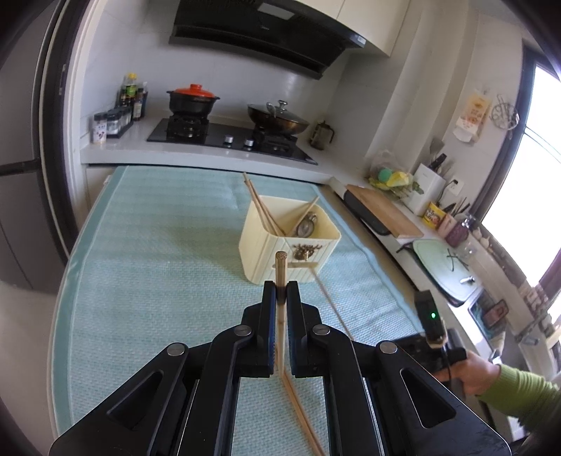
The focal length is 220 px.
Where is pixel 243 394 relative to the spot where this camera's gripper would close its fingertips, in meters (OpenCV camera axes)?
(-0.049, 0.190, 0.105)

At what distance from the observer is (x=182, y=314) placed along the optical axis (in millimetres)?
304

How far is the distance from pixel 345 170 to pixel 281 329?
3.546 feet

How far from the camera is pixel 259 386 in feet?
0.825

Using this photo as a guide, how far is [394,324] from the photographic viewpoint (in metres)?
0.418

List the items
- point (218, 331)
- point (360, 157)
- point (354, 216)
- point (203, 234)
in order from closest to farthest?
point (218, 331), point (203, 234), point (354, 216), point (360, 157)

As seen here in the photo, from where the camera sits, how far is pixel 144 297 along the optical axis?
297 mm

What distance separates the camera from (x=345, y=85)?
108.6 cm

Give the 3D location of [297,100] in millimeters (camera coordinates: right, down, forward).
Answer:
(116, -817, 1159)

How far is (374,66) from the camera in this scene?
0.855 metres

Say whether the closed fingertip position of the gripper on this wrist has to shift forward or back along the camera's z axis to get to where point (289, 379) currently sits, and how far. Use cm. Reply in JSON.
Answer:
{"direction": "forward", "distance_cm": 13.7}

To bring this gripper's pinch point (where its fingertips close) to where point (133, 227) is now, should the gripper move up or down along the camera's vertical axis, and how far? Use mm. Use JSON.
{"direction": "up", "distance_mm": 46}

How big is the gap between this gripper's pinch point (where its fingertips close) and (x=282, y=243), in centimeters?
21.3

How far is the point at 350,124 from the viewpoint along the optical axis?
1.088 metres

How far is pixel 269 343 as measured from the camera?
2.86 inches

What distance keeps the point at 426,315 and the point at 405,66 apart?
1.139 m

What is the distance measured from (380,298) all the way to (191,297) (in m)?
0.429

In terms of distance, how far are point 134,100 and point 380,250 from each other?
1.265 m

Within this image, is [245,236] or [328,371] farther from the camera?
[245,236]

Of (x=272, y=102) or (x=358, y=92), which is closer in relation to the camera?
(x=358, y=92)

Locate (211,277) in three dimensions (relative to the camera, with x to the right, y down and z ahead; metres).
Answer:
(-0.124, 0.084, 0.382)

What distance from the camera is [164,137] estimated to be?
682 mm

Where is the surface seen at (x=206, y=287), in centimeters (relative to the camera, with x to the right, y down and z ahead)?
(-12.8, 9.8, 36.0)

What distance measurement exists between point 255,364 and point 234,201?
57.4cm

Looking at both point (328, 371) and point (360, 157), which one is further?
point (360, 157)

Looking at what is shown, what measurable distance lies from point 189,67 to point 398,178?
1.208 m

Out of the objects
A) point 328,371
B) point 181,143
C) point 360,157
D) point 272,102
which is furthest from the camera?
point 272,102
